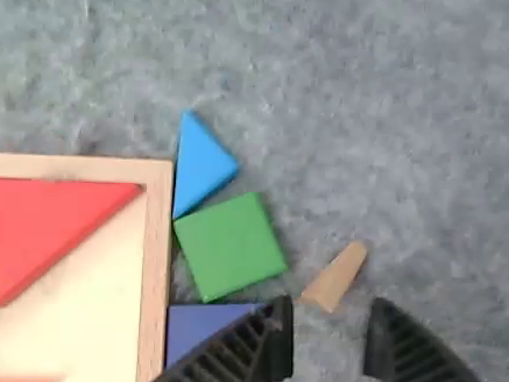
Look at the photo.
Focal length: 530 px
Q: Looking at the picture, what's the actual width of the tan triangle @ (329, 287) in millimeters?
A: Roughly 13 mm
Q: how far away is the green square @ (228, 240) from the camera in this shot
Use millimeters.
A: Roughly 212 mm
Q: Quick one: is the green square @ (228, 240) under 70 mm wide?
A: Yes
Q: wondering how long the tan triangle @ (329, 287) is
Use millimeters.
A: Roughly 32 mm
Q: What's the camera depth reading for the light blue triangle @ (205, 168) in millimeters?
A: Roughly 217 mm
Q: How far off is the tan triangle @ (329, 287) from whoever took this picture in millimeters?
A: Roughly 221 mm
